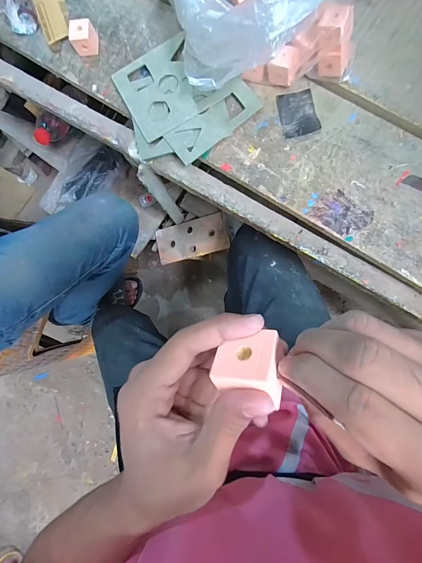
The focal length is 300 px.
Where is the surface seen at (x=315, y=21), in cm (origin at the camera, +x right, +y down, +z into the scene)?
(12.9, -32.2, 36.6)

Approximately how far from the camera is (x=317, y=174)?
40.9 centimetres

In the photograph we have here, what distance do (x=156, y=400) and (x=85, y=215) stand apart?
0.40 m

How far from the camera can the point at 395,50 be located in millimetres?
410

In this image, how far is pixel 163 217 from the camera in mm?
794

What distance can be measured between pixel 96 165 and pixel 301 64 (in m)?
0.57

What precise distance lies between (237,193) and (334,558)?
40.3 centimetres

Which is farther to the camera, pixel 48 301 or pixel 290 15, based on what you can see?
pixel 48 301

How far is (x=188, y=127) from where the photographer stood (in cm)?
42.5

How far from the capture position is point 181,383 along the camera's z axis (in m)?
0.18

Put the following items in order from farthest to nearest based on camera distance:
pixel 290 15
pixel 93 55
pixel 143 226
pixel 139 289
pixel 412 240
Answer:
pixel 139 289, pixel 143 226, pixel 93 55, pixel 412 240, pixel 290 15

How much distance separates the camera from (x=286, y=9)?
0.926ft

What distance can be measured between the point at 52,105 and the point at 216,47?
0.31 metres

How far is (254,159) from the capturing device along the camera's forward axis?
42.0cm

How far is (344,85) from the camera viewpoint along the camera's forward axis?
407 millimetres

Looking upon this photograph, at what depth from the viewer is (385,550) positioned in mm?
192

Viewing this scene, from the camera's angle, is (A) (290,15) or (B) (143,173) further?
(B) (143,173)

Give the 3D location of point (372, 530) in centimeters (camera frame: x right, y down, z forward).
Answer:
(11.2, 17.3, 20.6)

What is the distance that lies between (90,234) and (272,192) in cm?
28.3

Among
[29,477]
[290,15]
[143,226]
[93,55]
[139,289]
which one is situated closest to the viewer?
[290,15]

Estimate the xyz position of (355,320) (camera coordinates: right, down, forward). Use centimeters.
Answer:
(6.6, 1.8, 13.4)

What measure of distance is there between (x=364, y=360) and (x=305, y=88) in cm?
43.6

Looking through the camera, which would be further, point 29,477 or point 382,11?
point 29,477
